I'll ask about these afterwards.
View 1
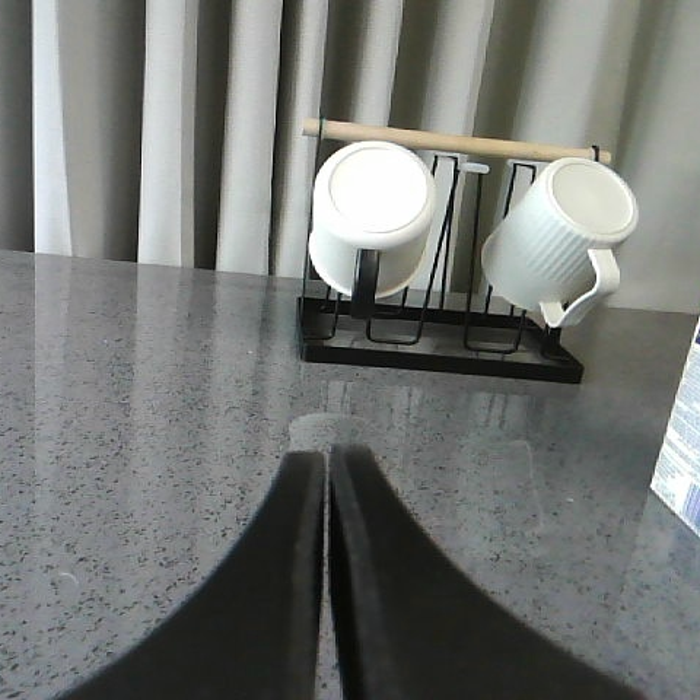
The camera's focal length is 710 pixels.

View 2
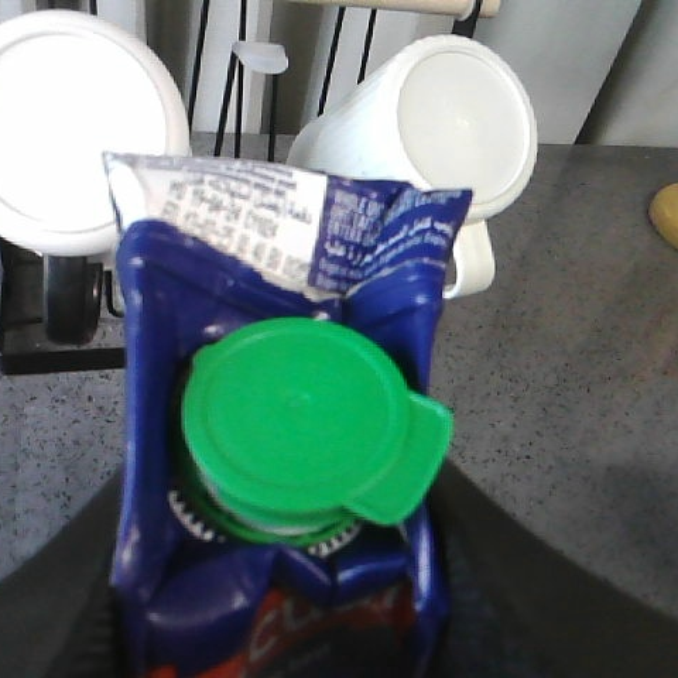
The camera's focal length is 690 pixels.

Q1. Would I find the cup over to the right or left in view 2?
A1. right

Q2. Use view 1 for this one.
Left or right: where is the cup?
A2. right

